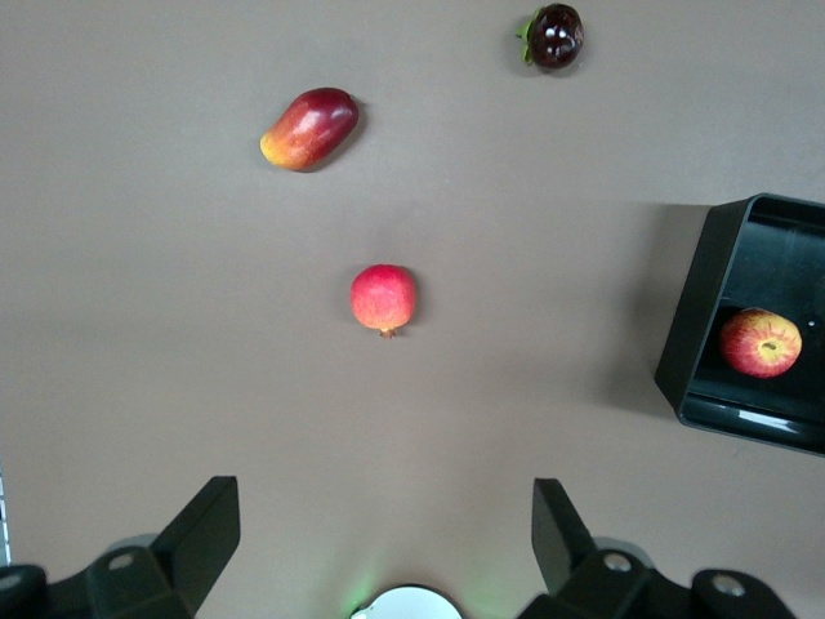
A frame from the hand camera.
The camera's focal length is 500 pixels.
### What's the planar correction from the current tool axis to the red fruit at pixel (x=382, y=293)? Measure in cm.
left by 2.9 centimetres, up by 5.1 centimetres

### How far into the scene is the red fruit at pixel (x=382, y=293), counting from the camera? Measure in cm.
56.6 centimetres

